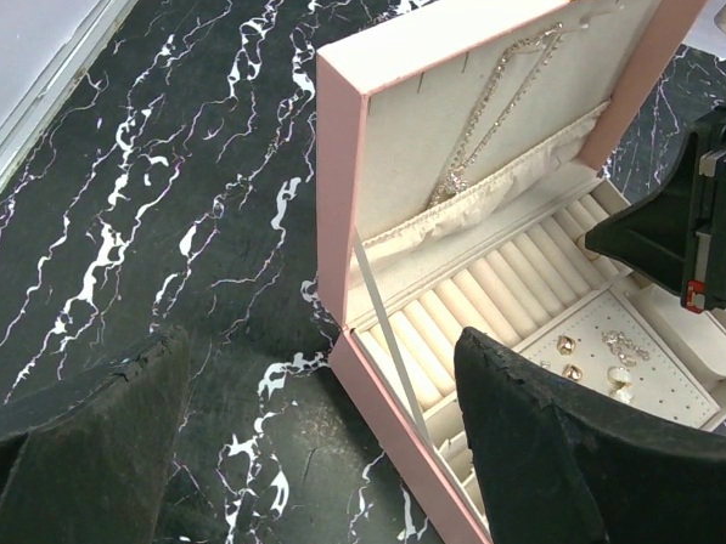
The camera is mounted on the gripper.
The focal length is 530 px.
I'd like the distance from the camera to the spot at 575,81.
12.0 inches
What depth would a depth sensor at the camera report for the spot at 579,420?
3.3 inches
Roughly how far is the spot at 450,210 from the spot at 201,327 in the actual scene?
7.7 inches
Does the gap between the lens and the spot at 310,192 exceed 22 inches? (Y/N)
N
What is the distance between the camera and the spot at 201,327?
14.7 inches
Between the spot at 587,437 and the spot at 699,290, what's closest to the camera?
the spot at 587,437
